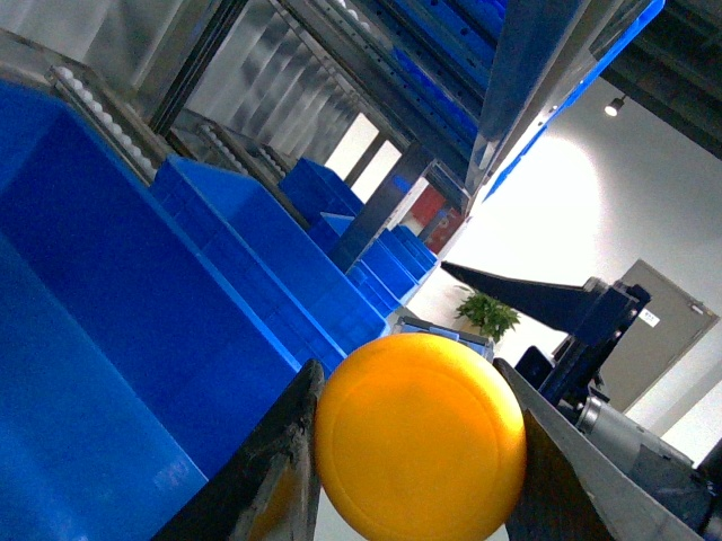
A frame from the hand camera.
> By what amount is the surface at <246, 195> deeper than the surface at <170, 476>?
Approximately 50.1cm
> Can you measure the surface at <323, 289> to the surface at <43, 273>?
Approximately 53.6cm
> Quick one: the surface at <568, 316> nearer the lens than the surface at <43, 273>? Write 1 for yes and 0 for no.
1
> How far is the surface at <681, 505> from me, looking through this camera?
Approximately 23.5cm
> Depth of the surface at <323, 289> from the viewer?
Approximately 97.1cm
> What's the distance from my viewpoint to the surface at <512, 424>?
Approximately 8.0cm
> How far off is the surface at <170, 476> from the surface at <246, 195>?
Approximately 63.0cm
